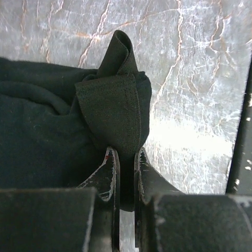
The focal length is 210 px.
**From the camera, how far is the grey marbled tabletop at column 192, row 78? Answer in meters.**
Estimated at 0.175 meters.

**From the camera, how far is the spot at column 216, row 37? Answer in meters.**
Estimated at 0.182 meters.

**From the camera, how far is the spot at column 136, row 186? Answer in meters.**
Estimated at 0.082 meters.

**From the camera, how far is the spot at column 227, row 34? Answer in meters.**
Estimated at 0.183 meters.

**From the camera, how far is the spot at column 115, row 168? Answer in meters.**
Estimated at 0.103 meters.

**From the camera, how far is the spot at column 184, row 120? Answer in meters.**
Estimated at 0.169 meters.

